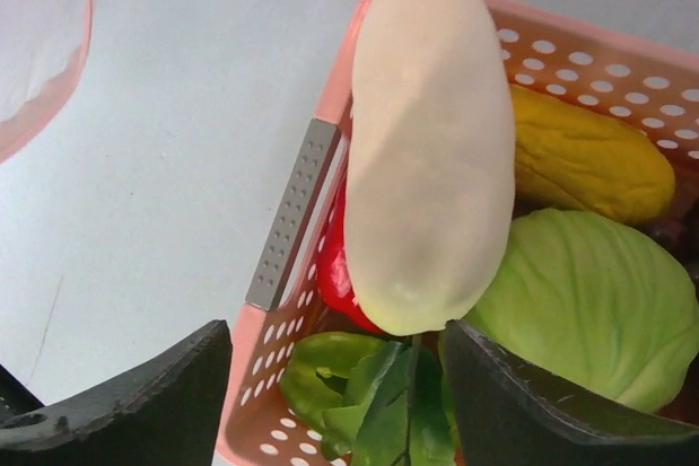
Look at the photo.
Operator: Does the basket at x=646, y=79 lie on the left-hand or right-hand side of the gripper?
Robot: Right.
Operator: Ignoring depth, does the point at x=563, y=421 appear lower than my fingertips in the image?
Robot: Yep.
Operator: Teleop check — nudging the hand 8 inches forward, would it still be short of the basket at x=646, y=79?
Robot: Nope.
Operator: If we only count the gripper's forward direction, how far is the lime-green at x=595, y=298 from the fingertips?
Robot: 1.7 centimeters.
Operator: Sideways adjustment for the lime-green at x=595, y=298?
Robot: 8.9 centimeters right.
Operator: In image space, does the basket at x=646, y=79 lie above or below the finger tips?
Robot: Above.
